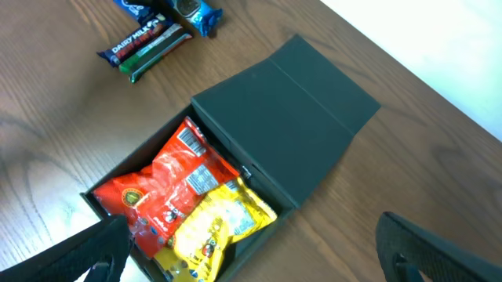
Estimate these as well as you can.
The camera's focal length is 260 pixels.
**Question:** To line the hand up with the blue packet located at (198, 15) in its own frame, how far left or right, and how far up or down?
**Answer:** left by 8.8 centimeters / up by 8.5 centimeters

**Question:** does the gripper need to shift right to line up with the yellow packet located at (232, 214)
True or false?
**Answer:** false

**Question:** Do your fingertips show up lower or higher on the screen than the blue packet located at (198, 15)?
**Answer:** lower

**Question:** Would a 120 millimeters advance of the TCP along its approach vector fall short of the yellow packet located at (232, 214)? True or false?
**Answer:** true

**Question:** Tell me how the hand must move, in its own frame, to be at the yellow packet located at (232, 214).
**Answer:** left by 2.3 centimeters / down by 16.2 centimeters / forward by 19.7 centimeters

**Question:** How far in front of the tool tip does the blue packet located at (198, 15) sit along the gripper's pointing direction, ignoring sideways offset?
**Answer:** about 40.1 centimeters

